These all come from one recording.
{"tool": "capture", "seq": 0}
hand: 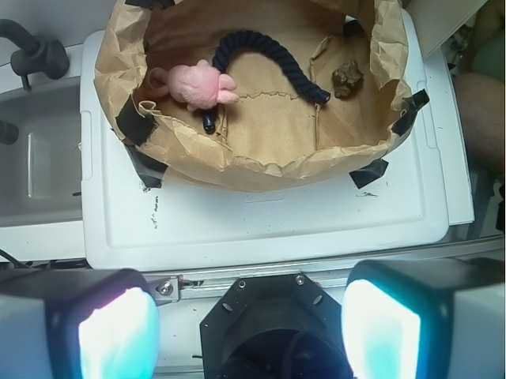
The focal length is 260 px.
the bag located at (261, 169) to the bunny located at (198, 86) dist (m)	0.14
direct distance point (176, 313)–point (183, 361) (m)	0.06
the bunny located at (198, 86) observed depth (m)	0.25
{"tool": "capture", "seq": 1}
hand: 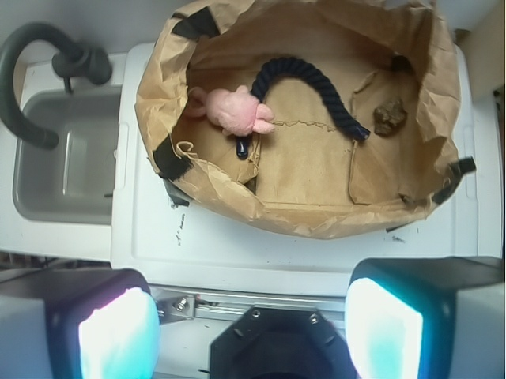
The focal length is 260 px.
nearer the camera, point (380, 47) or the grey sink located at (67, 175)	point (380, 47)
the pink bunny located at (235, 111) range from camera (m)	0.25
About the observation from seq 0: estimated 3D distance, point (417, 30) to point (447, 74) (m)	0.07
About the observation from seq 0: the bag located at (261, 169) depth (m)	0.15
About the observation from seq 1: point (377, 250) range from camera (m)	0.27
